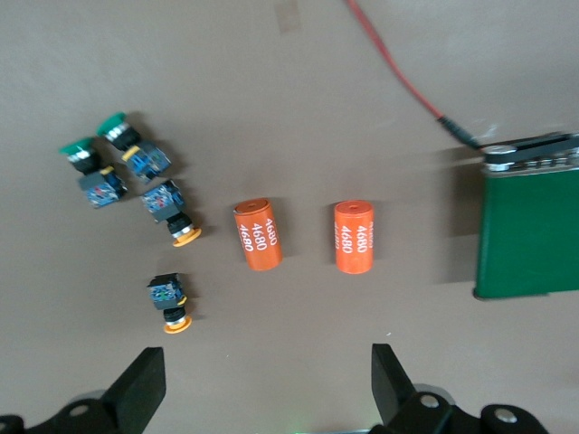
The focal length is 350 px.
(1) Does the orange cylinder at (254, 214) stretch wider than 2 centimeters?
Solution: yes
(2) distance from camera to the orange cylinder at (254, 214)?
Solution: Approximately 40.6 centimeters.
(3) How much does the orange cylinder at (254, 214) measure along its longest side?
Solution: Roughly 9.0 centimeters.
